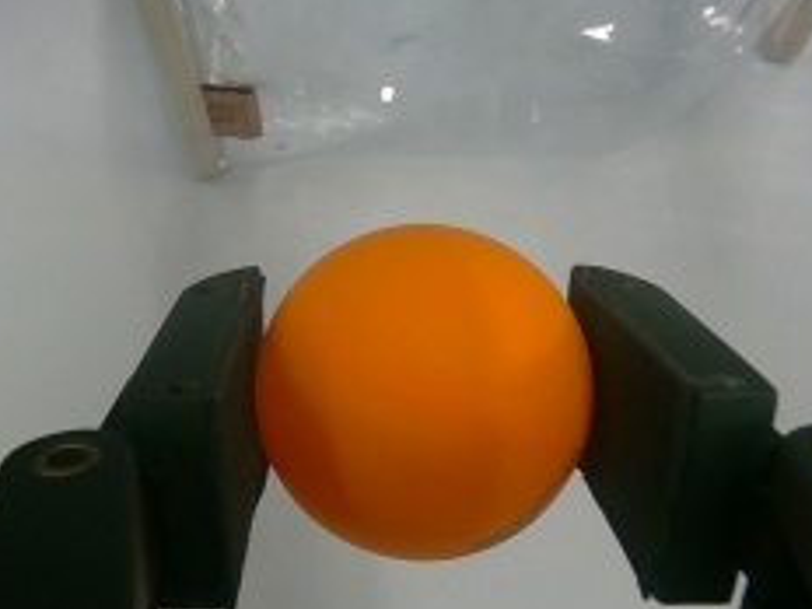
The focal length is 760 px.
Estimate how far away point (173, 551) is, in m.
0.08
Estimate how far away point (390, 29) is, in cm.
30.2
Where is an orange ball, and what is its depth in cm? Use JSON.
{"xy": [421, 372], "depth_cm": 8.7}
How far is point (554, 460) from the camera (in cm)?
9.0
